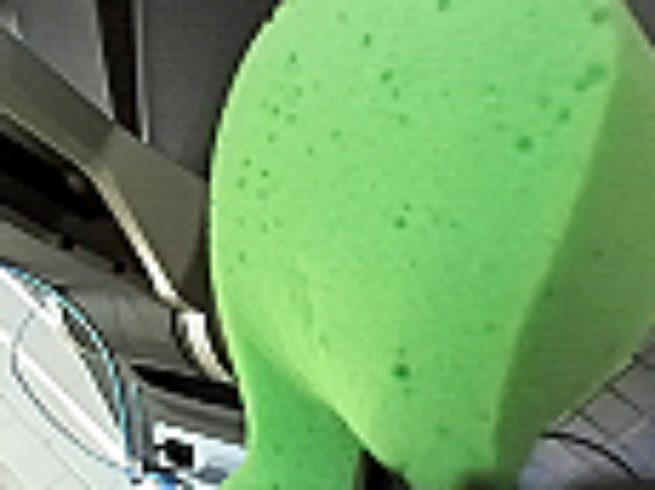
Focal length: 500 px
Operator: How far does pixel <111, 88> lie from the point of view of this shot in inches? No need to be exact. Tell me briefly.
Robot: 17 inches.
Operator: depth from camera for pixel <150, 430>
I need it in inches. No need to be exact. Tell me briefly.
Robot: About 19 inches from the camera.
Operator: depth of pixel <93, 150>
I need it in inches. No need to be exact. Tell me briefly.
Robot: It's 10 inches away.
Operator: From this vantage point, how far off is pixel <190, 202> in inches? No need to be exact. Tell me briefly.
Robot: Roughly 12 inches from the viewpoint.
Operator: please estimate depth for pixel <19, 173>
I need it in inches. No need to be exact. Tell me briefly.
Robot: Approximately 10 inches.
